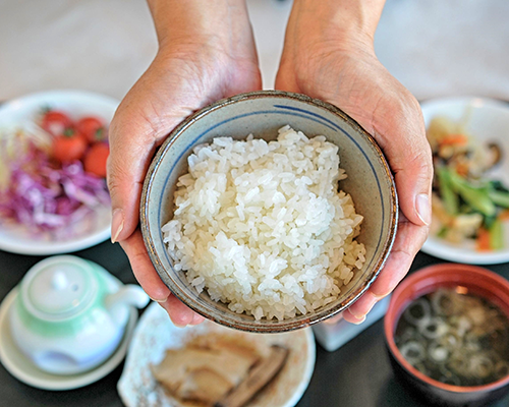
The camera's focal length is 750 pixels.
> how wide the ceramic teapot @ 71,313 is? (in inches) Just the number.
3.1
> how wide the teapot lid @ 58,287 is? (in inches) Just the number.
1.7
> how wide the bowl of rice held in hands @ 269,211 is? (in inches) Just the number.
4.8
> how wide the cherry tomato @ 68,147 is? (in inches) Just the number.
1.1
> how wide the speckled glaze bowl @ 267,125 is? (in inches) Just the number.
4.8
